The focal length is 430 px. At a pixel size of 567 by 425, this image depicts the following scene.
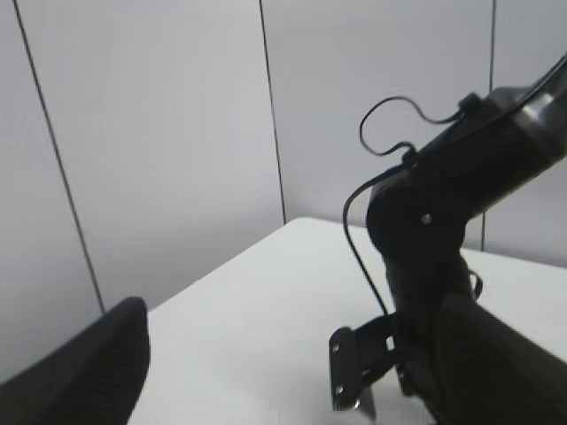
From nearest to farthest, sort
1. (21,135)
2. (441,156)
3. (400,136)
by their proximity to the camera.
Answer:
(441,156) < (21,135) < (400,136)

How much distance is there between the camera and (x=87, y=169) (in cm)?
62.7

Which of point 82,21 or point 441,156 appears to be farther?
point 82,21

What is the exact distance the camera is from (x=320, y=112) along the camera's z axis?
864mm

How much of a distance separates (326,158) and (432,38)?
0.299m

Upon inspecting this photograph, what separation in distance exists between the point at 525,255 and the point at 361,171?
0.310 meters

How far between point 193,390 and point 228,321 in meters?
0.125

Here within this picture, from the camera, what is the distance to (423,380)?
327 mm

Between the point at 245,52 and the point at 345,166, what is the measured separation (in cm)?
29.4

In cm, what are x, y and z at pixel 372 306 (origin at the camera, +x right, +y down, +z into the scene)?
(12.3, 15.1, 60.5)

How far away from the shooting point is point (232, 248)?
0.883m

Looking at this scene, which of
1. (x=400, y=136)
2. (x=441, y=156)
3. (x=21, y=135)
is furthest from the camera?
(x=400, y=136)

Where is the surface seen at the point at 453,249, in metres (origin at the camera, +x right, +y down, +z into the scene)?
(0.116, 0.035, 0.299)

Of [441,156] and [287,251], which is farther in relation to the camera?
[287,251]

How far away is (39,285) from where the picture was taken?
0.595 m

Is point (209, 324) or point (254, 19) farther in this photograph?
point (254, 19)

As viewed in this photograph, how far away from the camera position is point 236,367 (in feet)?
1.677

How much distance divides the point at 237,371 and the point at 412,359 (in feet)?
0.786

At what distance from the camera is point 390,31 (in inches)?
28.66

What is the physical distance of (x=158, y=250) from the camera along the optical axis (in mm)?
740

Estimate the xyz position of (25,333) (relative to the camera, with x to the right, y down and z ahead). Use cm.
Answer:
(-34.4, 18.0, 58.6)

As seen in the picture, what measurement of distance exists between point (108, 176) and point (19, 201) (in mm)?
124

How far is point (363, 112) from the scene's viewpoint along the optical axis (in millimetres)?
805
